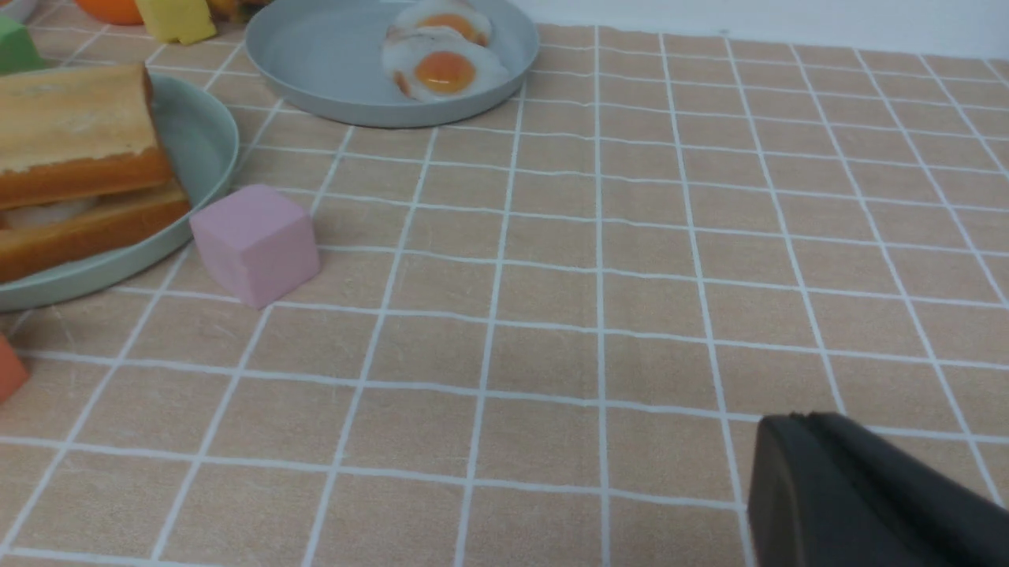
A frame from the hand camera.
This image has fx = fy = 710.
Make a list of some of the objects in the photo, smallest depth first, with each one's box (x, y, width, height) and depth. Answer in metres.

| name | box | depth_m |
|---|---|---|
| orange block | [0, 335, 29, 68] | 0.268 |
| pink cube | [190, 184, 131, 125] | 0.290 |
| fried egg | [0, 197, 99, 33] | 0.309 |
| green plate | [0, 73, 240, 240] | 0.391 |
| fried egg | [382, 27, 127, 75] | 0.451 |
| gray plate | [245, 0, 294, 128] | 0.473 |

